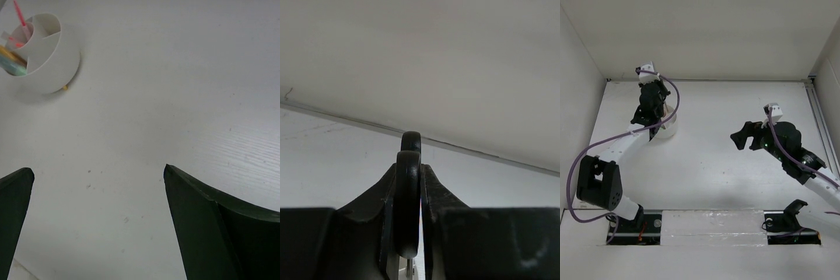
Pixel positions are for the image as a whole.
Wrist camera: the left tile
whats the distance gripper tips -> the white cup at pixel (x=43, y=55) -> 37.3 centimeters
